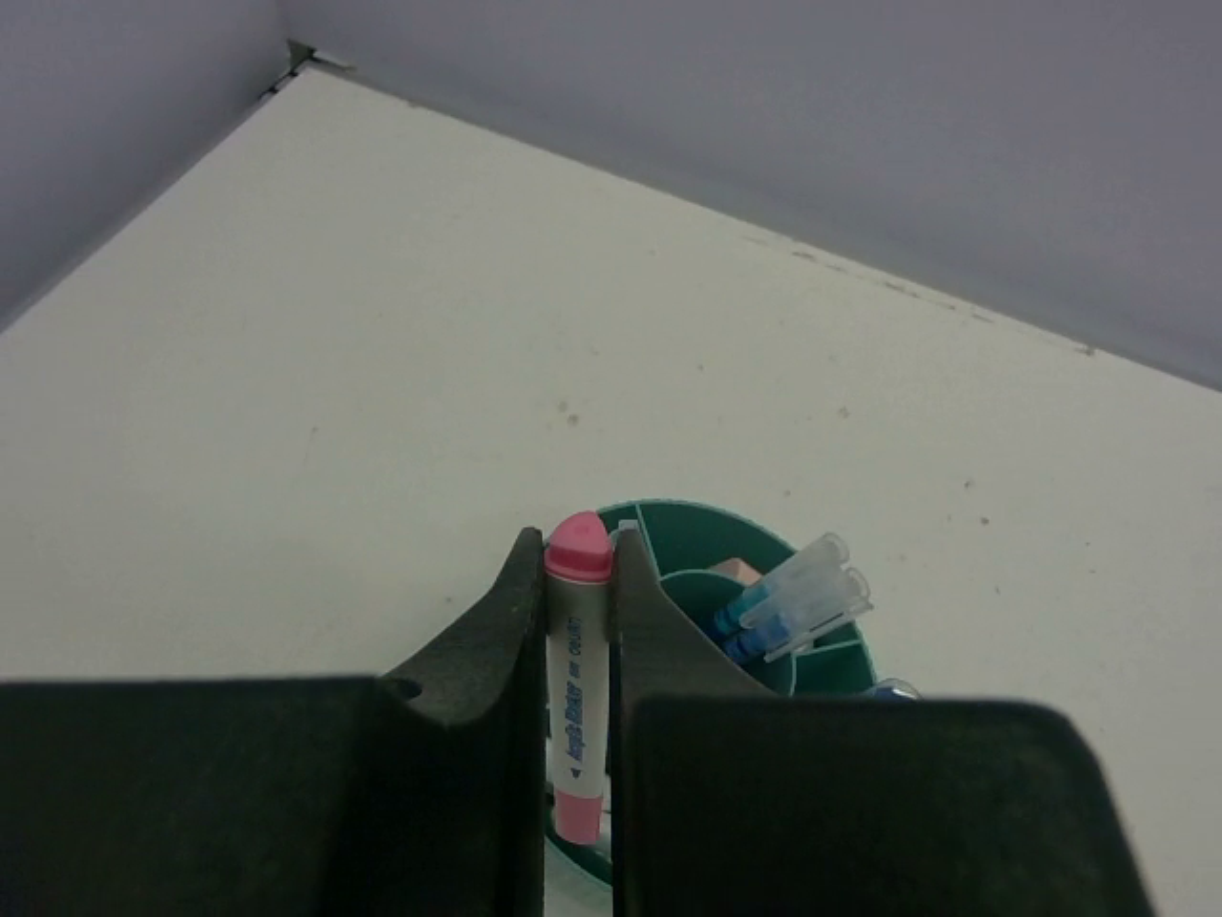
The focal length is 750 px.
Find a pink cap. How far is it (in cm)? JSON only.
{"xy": [579, 553], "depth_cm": 13.2}
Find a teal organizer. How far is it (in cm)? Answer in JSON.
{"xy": [690, 535], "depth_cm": 31.5}
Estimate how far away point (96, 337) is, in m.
0.41
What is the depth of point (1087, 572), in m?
0.45
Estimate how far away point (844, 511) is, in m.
0.44
